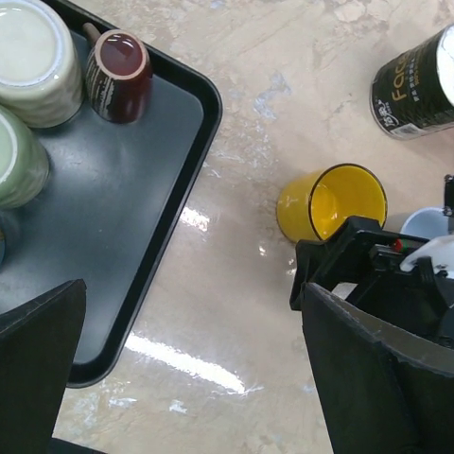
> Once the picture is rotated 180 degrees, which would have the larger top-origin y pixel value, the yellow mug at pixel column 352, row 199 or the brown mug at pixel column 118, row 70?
The brown mug
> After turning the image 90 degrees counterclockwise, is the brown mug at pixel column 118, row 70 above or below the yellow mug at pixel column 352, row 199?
Below
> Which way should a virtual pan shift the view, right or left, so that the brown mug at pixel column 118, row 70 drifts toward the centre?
Left
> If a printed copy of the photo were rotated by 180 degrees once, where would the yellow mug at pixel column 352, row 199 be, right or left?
Left
